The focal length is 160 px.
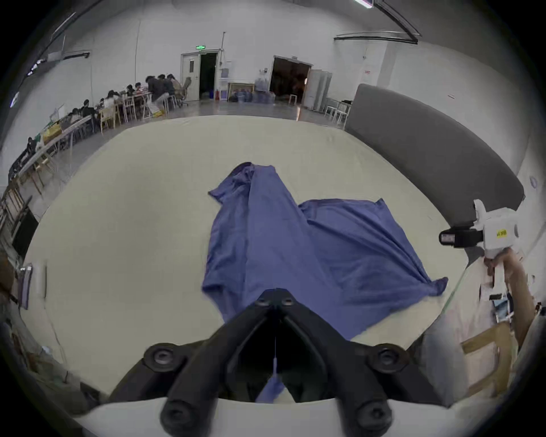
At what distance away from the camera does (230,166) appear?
0.504 metres

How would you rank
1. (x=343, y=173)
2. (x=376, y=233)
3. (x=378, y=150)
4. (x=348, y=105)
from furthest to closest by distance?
(x=348, y=105) → (x=378, y=150) → (x=343, y=173) → (x=376, y=233)

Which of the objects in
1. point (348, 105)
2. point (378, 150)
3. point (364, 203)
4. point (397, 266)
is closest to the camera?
point (397, 266)

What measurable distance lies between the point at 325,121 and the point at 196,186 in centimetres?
530.1

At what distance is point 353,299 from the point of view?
0.253 metres

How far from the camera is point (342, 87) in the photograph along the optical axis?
5435 millimetres

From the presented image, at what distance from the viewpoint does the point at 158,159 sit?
1.618ft

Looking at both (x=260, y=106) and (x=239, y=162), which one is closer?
(x=239, y=162)

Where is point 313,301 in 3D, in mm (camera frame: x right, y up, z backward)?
(67, -138, -244)

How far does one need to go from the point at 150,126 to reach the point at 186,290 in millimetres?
1217

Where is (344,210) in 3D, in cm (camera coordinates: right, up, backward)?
(20.2, 2.5, -43.2)

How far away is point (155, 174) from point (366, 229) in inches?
26.02

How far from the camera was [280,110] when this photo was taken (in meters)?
4.412

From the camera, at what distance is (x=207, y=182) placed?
429 millimetres

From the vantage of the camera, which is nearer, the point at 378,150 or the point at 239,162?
the point at 239,162

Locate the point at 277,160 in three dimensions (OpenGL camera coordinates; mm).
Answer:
(17, 221, -583)

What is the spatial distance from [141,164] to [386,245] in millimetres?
850

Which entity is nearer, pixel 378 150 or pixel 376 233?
pixel 376 233

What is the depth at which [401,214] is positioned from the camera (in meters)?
0.486

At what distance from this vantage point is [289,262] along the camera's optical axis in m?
0.290

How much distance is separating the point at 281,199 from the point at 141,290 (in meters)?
0.364

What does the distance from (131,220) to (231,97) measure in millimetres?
6337

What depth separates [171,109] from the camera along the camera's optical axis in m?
3.458
